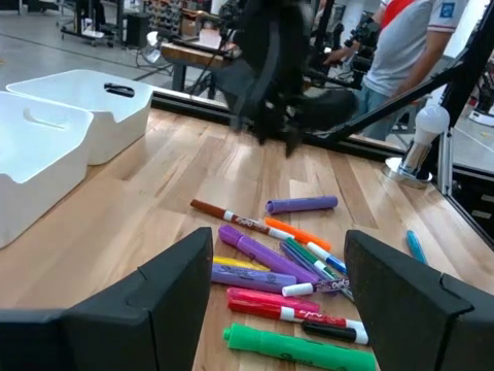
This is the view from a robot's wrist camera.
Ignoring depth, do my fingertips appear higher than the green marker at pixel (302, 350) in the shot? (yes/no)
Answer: yes
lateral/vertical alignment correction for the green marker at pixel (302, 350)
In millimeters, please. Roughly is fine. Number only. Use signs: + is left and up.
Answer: -25, -149
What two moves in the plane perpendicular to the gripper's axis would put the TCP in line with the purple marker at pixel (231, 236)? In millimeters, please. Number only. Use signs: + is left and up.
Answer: 38, -120
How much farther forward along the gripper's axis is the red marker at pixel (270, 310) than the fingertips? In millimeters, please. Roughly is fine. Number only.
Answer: 139
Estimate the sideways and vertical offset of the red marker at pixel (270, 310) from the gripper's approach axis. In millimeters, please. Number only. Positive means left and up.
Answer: -2, -143
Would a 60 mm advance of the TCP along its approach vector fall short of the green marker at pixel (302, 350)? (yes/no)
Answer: yes
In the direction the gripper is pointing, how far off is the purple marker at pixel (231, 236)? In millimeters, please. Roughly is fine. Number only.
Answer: 233
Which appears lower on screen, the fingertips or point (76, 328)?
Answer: point (76, 328)
